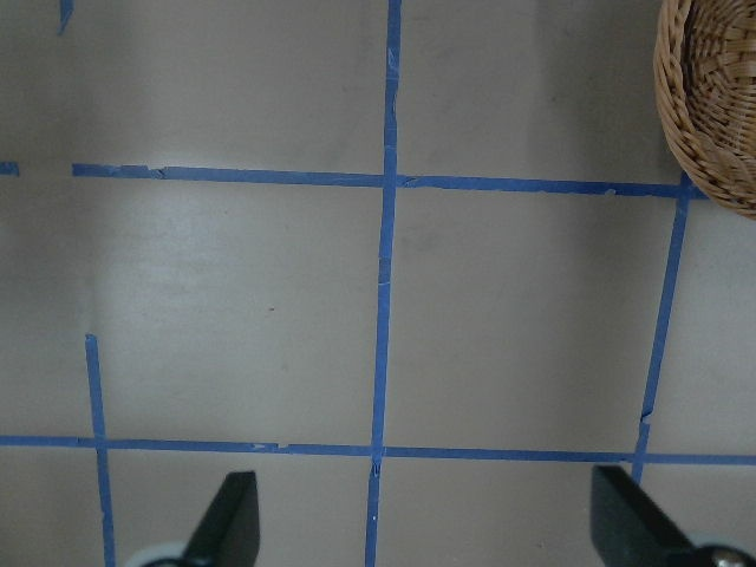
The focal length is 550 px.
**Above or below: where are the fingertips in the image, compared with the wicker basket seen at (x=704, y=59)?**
In the image, the fingertips are below the wicker basket seen at (x=704, y=59).

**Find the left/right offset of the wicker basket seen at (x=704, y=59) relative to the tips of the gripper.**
From here, 22.5 cm right.

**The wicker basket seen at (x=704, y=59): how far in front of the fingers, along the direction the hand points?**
Something like 26.4 cm.

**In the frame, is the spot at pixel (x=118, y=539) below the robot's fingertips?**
Yes.

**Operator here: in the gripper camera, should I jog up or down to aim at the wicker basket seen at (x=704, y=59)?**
Shift up, then it points at the wicker basket seen at (x=704, y=59).

